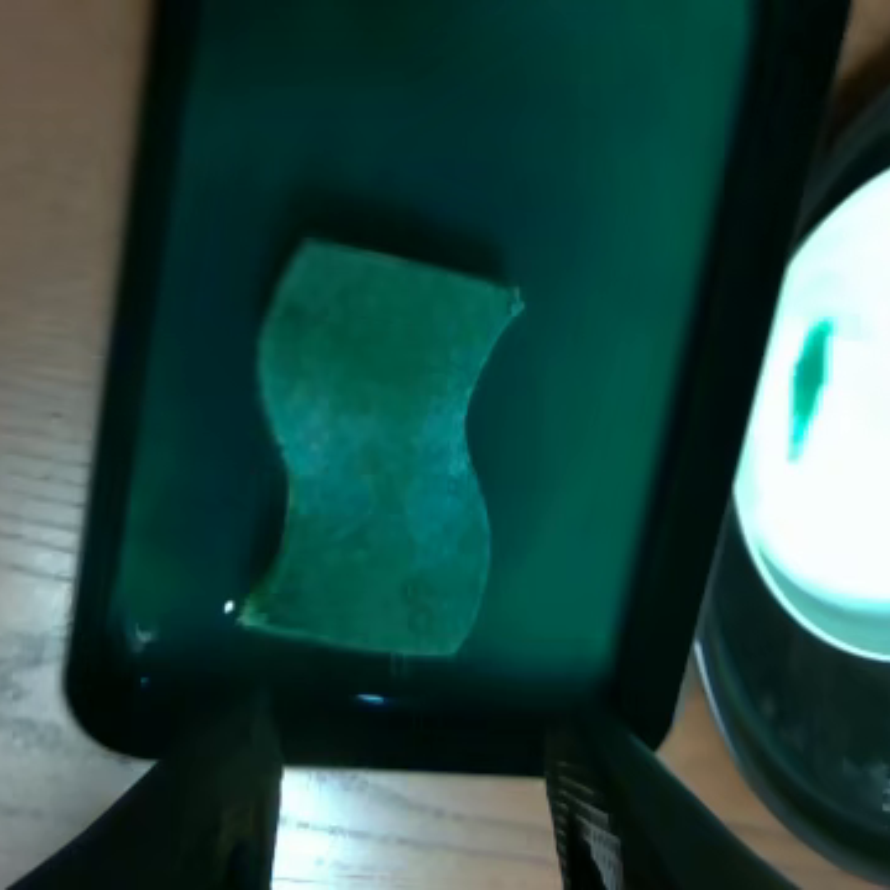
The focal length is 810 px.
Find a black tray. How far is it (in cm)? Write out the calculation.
Position in the image: (552, 147)
Opposite edges: (115, 326), (745, 413)
Span in the image = sqrt((745 - 115)^2 + (413 - 326)^2) = 636 px
Physical span ≈ 19.3 cm
Distance from the camera = focal length * physical span / span in the image = 810 * 19.3 / 636 = 24.6 cm
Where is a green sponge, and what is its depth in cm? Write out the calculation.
Position in the image: (384, 322)
Opposite edges: (350, 649), (397, 261)
Span in the image = sqrt((397 - 350)^2 + (649 - 261)^2) = 391 px
Physical span ≈ 11.4 cm
Distance from the camera = focal length * physical span / span in the image = 810 * 11.4 / 391 = 23.6 cm
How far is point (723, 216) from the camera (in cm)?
26.7
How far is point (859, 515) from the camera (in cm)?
30.1
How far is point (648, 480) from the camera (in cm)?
28.1
